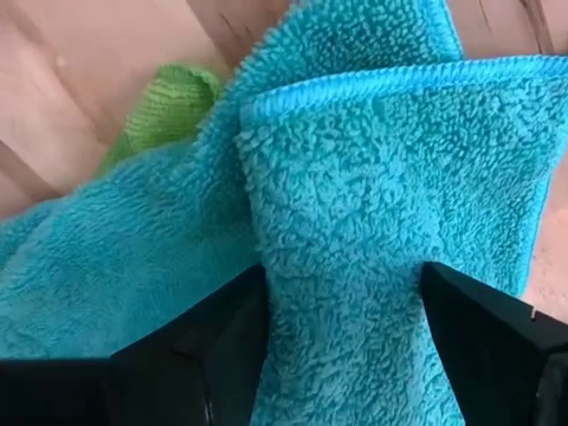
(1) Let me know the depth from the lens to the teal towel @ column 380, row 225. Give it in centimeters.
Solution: 9.9 cm
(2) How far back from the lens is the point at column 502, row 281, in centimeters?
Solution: 11.7 cm
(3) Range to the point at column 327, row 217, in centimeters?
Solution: 9.6 cm
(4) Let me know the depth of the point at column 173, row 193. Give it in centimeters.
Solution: 11.8 cm
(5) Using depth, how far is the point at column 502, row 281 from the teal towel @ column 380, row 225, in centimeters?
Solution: 5.1 cm
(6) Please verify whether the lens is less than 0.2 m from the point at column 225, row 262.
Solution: yep
